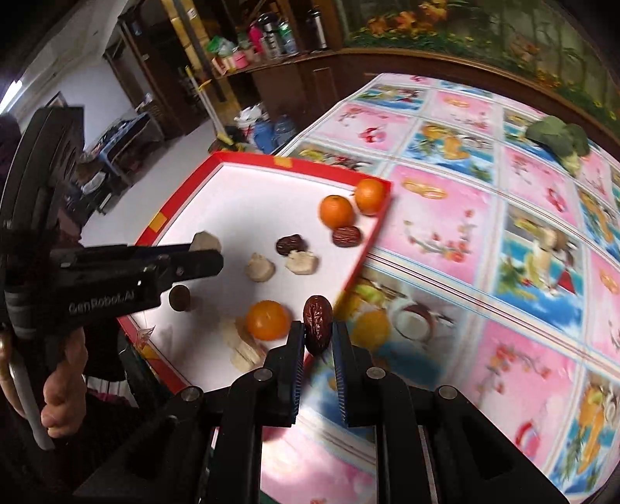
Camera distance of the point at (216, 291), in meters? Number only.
0.220

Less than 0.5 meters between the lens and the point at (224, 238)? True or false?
true

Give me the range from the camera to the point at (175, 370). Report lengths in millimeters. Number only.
182

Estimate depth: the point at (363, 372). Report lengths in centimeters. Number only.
8.1

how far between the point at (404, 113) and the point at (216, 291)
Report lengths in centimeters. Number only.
40.5

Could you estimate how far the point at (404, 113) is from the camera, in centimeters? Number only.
34.9

